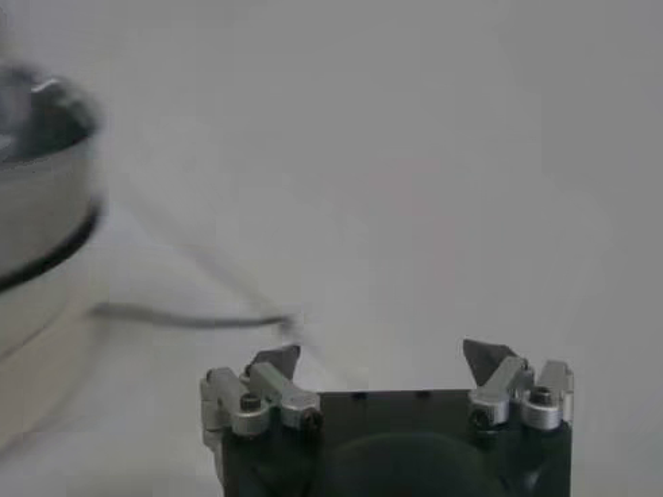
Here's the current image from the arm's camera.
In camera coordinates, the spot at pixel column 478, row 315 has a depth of 37.9 cm.
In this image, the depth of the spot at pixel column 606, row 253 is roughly 30.3 cm.
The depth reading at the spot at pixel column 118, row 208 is 69.6 cm.
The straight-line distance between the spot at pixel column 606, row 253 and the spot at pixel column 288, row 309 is 34.7 cm.
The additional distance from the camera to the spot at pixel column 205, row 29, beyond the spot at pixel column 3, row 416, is 11.8 cm.
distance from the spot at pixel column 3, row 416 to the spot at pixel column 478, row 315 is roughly 39.0 cm
